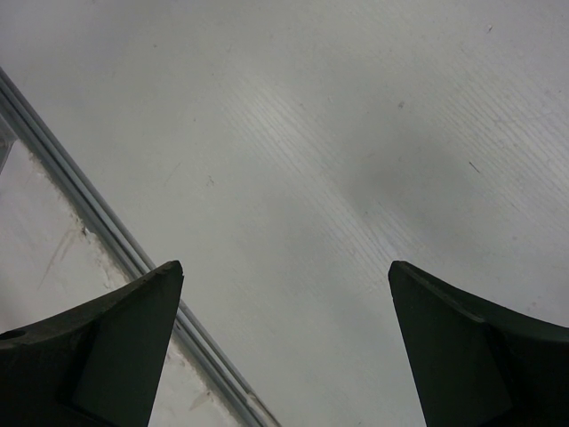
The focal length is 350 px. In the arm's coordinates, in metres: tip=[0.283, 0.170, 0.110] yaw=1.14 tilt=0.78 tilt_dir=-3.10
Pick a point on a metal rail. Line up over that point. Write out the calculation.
Metal rail: at (100, 218)
Going straight down, the gripper lands at: (354, 220)
Gap right in the picture ~ -0.280 m
Gap up in the picture ~ -0.016 m
Picture right, in the arm's axes = (cos(yaw), sin(yaw)) = (cos(1.14), sin(1.14)) = (0.418, 0.909)
Picture up, in the arm's axes = (-sin(yaw), cos(yaw)) = (-0.909, 0.418)
Move = gap right * picture right + gap up * picture up = -0.280 * (0.418, 0.909) + (-0.016) * (-0.909, 0.418) = (-0.102, -0.261) m
Target = tip + move = (0.283, 0.170) + (-0.102, -0.261) = (0.181, -0.091) m
Distance to move = sqrt((-0.102)**2 + (-0.261)**2) = 0.280 m
Lined up already (within 0.02 m)? 0.280 >= 0.02, so no
